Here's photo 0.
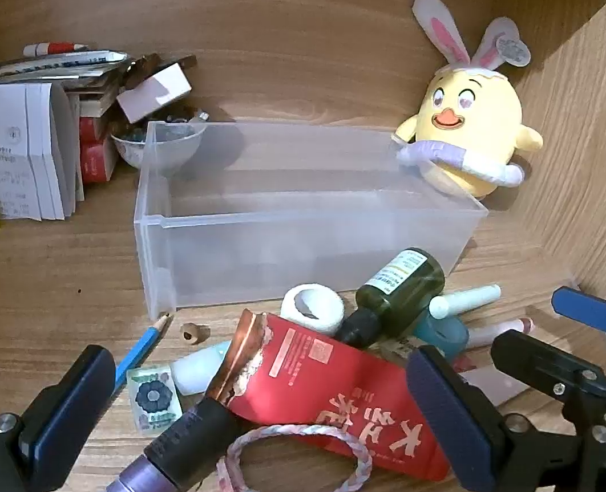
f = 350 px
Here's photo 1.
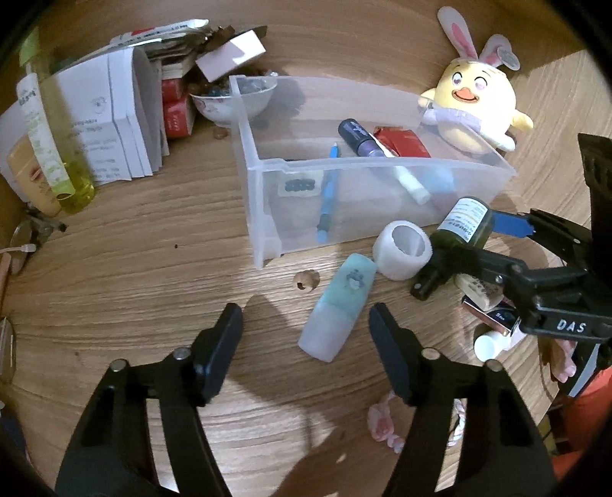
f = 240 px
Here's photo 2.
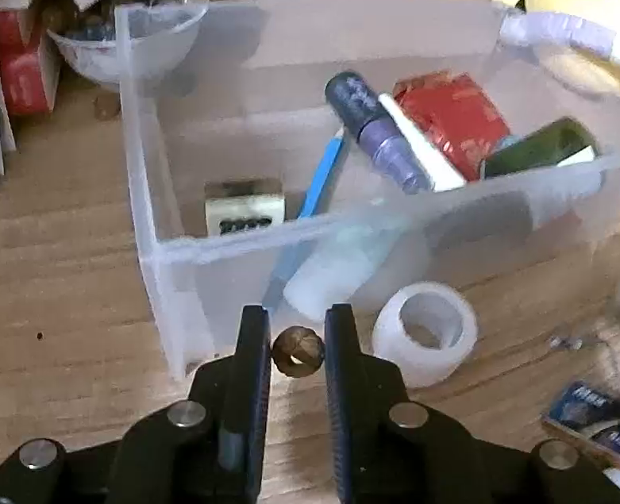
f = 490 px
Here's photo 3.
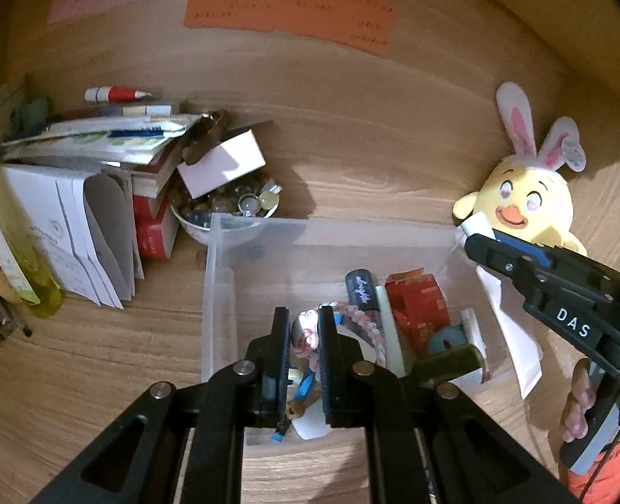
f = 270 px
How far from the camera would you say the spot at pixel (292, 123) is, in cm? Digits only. 27.1
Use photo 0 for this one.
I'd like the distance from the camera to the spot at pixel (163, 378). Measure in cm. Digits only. 16.6
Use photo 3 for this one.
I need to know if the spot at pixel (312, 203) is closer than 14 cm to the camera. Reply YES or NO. NO
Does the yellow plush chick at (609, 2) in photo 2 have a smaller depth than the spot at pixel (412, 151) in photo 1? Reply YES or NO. NO
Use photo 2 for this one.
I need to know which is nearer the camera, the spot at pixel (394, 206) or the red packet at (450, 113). spot at pixel (394, 206)
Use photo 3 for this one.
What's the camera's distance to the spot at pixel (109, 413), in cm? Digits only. 13.4
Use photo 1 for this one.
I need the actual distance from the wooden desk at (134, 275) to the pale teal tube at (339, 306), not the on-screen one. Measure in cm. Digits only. 13.9
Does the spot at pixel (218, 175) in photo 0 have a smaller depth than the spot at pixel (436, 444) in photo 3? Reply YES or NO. NO
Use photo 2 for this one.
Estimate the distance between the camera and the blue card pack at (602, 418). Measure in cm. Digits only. 16.9
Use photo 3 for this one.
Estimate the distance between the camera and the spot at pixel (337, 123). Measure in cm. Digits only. 27.9
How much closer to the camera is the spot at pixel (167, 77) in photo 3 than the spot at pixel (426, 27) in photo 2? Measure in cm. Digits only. 7.7
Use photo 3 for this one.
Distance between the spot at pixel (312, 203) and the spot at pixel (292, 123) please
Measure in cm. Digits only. 10.9
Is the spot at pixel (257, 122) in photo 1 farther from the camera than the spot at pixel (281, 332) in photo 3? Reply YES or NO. YES
